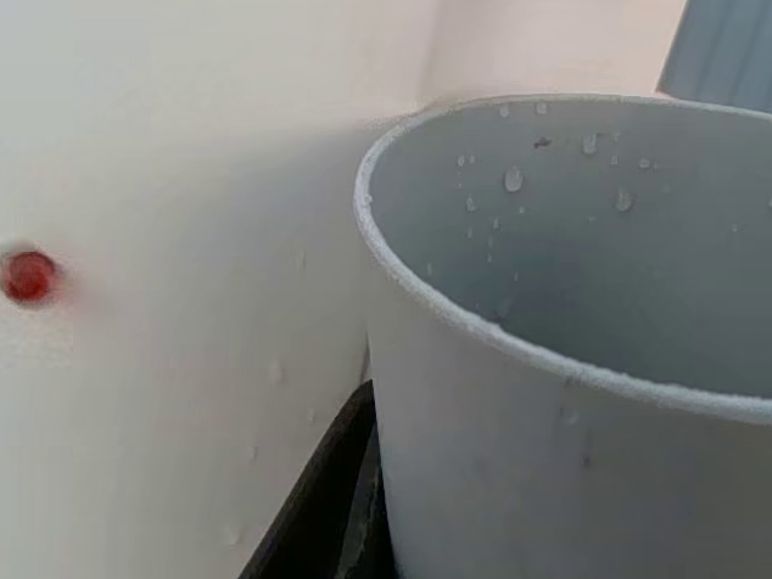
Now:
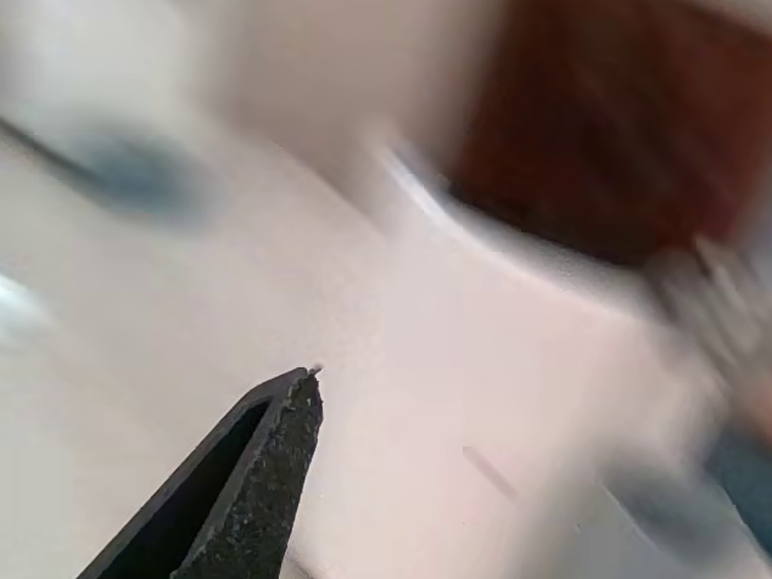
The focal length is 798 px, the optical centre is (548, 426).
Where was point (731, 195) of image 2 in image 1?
out of view
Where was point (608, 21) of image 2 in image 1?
out of view
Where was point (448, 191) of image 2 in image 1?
out of view
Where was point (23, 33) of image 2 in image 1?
out of view
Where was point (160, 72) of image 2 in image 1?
out of view
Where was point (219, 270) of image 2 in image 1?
out of view
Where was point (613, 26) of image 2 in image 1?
out of view
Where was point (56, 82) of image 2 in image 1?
out of view
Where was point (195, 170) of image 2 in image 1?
out of view
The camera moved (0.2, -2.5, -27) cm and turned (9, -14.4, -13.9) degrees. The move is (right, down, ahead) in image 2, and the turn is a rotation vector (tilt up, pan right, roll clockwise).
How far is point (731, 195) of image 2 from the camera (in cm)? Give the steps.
In image 1: out of view, so can't triangulate
Depth by eye ≈ 36.9 cm
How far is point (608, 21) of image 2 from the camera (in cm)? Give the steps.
In image 1: out of view, so can't triangulate
Depth by eye ≈ 32.3 cm
